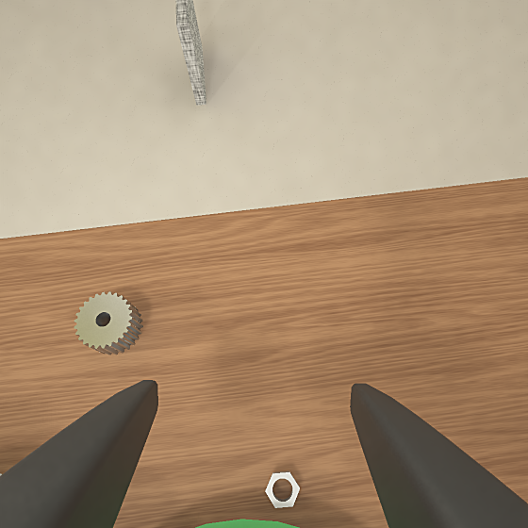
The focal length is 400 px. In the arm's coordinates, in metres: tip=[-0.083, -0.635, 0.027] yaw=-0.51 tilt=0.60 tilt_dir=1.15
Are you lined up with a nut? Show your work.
Nut: pixel (276, 500)
Going straight down, the gripper lands at: (261, 406)
Error right in the picture ≈ 0.009 m
Error up in the picture ≈ -0.047 m
Picture right, in the arm's axes = (cos(yaw), sin(yaw)) = (cos(-0.51), sin(-0.51)) = (0.873, -0.488)
Picture up, in the arm's axes = (-sin(yaw), cos(yaw)) = (0.488, 0.873)
Move = error right × picture right + error up × picture up = 0.009 × (0.873, -0.488) + (-0.047) × (0.488, 0.873) = (-0.015, -0.045) m
Target = tip + move = (-0.083, -0.635) + (-0.015, -0.045) = (-0.098, -0.680) m
Length of the move = √((-0.015)² + (-0.045)²) = 0.047 m
Lined up (within 0.02 m)? 0.047 ≥ 0.02, so no
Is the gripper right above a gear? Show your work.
Gear: pixel (118, 327)
Going straight down, the gripper lands at: (261, 406)
Error right in the picture ≈ -0.085 m
Error up in the picture ≈ 0.043 m
Picture right, in the arm's axes = (cos(yaw), sin(yaw)) = (cos(-0.51), sin(-0.51)) = (0.873, -0.488)
Picture up, in the arm's axes = (-sin(yaw), cos(yaw)) = (0.488, 0.873)
Move = error right × picture right + error up × picture up = -0.085 × (0.873, -0.488) + 0.043 × (0.488, 0.873) = (-0.053, 0.079) m
Target = tip + move = (-0.083, -0.635) + (-0.053, 0.079) = (-0.136, -0.556) m
Length of the move = √((-0.053)² + 0.079²) = 0.095 m
Lined up (within 0.02 m)? 0.095 ≥ 0.02, so no
